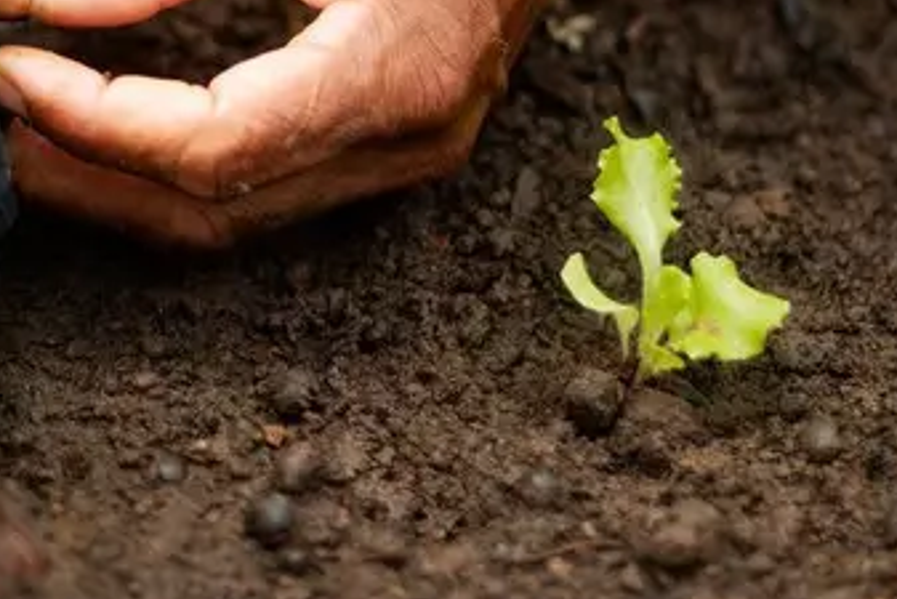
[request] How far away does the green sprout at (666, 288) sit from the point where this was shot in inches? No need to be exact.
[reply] I'd say 29 inches.
